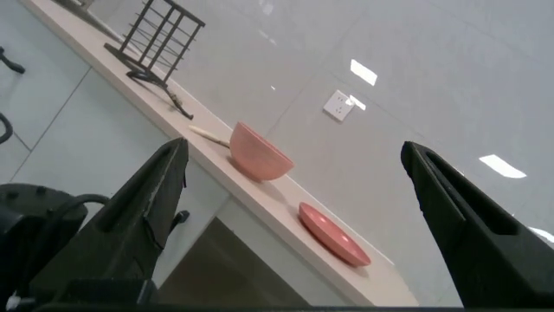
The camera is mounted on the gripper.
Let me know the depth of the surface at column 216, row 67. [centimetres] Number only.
113.9
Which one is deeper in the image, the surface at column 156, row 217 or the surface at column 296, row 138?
surface at column 296, row 138
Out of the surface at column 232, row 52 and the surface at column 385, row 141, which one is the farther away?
surface at column 232, row 52
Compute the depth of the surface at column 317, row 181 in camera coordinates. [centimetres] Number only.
100.8
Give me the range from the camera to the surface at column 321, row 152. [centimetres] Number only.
101.1
